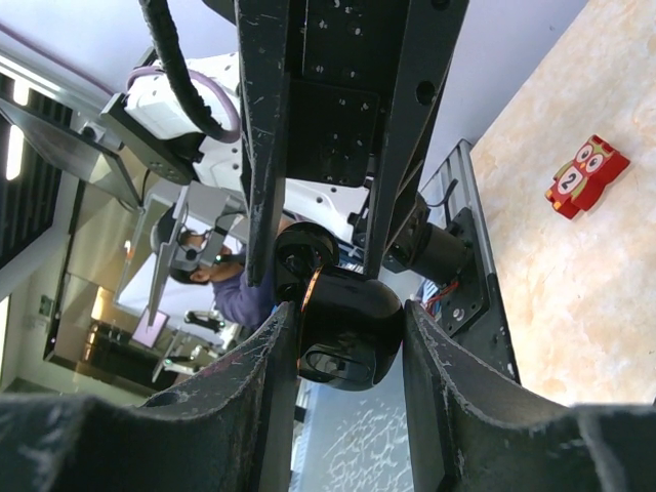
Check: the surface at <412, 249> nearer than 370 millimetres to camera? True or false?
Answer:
False
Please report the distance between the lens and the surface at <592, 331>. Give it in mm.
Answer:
I'd estimate 310 millimetres.
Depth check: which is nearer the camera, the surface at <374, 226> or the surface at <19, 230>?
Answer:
The surface at <374, 226> is closest.
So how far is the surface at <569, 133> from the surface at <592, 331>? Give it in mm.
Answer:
It's about 245 millimetres.
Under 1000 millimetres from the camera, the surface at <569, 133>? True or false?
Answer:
True
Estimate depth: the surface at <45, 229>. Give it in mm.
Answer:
4576 millimetres.
